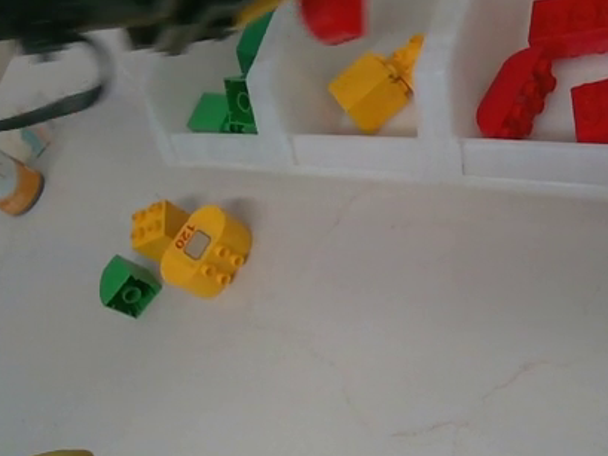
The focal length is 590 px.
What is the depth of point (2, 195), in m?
0.550
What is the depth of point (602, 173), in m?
0.284
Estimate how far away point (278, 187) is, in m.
0.433
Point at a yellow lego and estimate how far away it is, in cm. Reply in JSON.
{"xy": [211, 247], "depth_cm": 39.7}
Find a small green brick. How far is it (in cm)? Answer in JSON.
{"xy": [128, 287], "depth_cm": 43.2}
